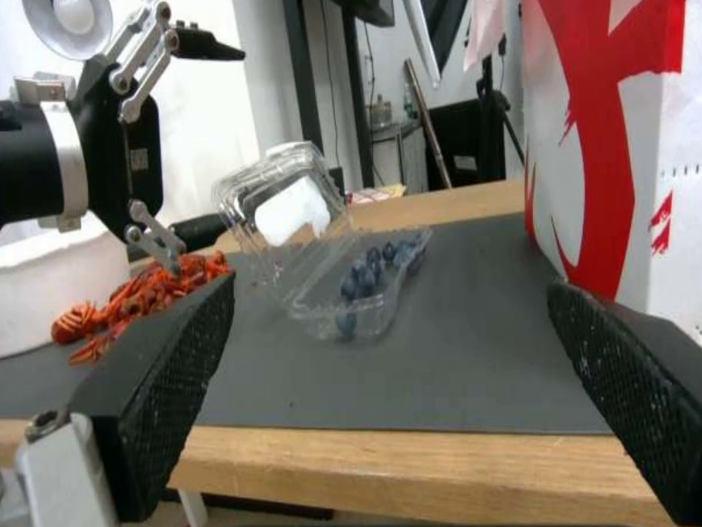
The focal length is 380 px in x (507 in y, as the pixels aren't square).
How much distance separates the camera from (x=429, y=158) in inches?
108.23

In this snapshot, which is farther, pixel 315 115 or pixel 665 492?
pixel 315 115

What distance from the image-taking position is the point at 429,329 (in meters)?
0.32

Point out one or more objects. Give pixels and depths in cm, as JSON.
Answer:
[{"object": "lid", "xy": [283, 198], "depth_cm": 38.4}]

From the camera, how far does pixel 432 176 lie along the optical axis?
9.123ft

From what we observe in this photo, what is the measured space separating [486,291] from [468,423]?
0.17 metres

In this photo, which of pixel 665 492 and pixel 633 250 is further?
pixel 633 250

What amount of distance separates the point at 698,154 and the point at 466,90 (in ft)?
8.65

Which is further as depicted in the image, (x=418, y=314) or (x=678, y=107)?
(x=418, y=314)

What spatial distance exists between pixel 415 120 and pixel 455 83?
1.434ft

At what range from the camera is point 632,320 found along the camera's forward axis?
3.45 inches

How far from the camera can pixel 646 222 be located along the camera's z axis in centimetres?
17.9

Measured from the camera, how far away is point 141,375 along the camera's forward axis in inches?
3.06

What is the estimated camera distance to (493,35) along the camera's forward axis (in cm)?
25.6

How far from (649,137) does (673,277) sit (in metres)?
0.05

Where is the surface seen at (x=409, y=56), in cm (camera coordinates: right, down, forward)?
(39.9, -105.2, 253.9)

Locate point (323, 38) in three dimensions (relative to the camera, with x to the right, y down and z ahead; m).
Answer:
(-0.087, -0.529, 1.175)

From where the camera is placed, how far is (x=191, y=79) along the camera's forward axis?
36.26 inches
